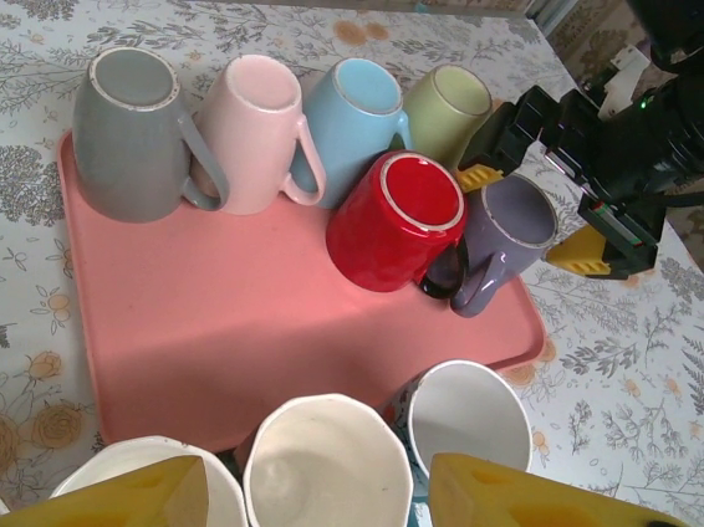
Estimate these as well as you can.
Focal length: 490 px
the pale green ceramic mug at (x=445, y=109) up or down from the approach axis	up
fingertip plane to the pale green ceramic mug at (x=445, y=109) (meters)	0.341
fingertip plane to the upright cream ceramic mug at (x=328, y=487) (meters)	0.150
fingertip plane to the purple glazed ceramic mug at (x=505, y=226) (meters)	0.288
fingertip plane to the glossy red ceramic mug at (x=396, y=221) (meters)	0.260
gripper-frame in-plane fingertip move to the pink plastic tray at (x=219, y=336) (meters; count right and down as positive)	(-0.068, 0.105)
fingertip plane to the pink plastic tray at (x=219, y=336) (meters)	0.233
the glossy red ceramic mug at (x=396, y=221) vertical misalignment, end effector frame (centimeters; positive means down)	2.8
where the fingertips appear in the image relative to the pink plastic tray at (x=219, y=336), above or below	below
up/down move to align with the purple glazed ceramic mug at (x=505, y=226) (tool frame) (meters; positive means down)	0.040
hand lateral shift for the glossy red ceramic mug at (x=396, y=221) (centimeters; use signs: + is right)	5.7
